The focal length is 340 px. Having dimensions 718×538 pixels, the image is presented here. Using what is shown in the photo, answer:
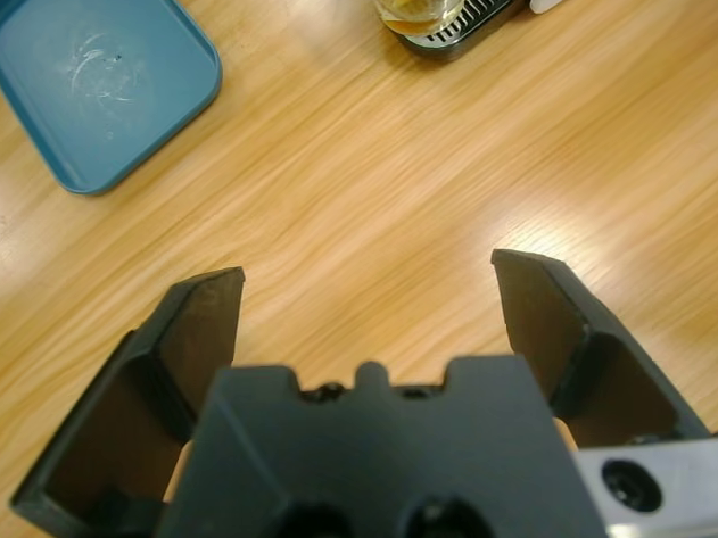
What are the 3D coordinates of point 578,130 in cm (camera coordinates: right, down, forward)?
(16.3, -10.3, 25.3)

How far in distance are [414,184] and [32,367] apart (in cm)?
35.5

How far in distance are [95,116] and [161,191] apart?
92mm

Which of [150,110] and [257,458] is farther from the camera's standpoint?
[150,110]

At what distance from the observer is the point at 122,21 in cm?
30.3

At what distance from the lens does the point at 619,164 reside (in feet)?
0.810

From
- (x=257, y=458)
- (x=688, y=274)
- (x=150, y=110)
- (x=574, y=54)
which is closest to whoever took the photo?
(x=257, y=458)

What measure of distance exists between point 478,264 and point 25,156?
399mm

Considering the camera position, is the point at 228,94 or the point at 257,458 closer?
the point at 257,458

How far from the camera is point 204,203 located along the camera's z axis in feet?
0.920

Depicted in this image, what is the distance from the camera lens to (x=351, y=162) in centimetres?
27.0

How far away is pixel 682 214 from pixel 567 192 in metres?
0.083

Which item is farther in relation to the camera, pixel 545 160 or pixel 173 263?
pixel 173 263

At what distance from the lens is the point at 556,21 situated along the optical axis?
262 mm

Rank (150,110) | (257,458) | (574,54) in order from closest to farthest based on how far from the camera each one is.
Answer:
1. (257,458)
2. (574,54)
3. (150,110)

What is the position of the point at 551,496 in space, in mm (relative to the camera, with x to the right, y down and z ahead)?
(23, 27, 38)

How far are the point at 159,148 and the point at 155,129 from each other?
1.6cm

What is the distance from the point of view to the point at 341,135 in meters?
0.273

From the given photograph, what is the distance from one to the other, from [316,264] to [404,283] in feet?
0.229

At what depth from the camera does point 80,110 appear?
0.300 meters

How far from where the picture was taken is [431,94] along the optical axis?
268mm

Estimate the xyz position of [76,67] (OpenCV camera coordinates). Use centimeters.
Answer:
(-24.7, -17.6, 30.5)

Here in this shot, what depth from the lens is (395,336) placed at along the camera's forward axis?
9.96 inches
